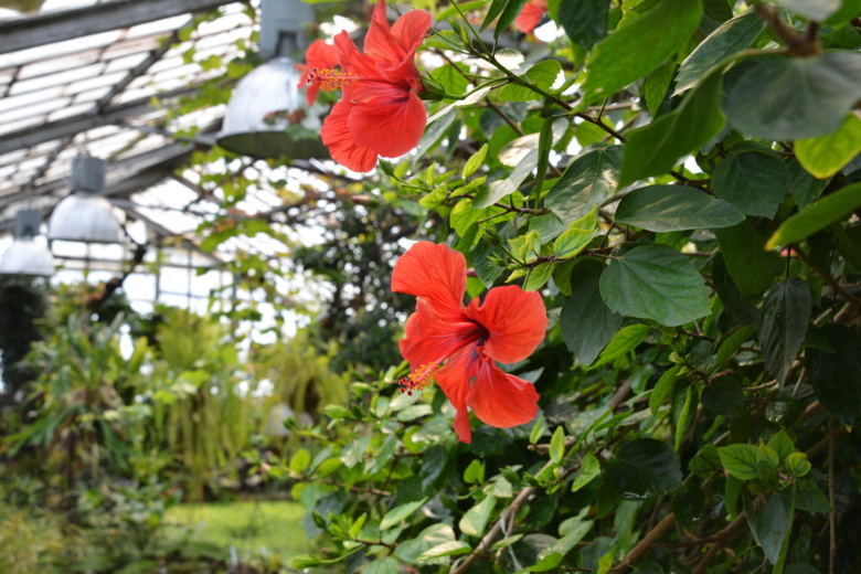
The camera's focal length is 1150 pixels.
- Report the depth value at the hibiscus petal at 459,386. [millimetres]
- 772 millimeters
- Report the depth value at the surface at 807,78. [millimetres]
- 589 millimeters
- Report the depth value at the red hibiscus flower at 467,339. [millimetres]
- 772 millimeters
